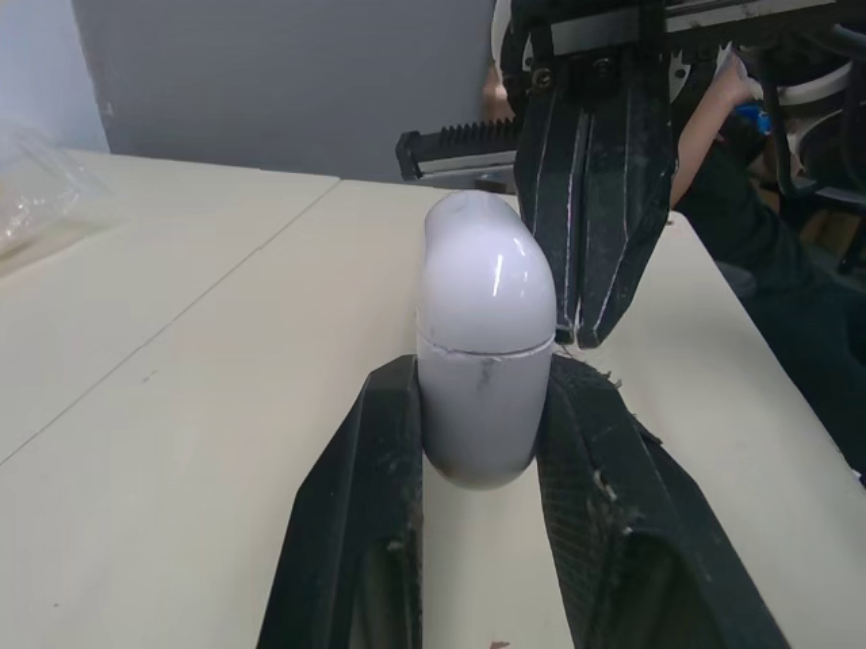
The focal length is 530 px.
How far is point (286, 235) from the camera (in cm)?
46.4
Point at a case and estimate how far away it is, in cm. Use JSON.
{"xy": [483, 353], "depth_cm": 7.2}
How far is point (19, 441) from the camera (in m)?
0.250
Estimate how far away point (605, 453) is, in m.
0.064
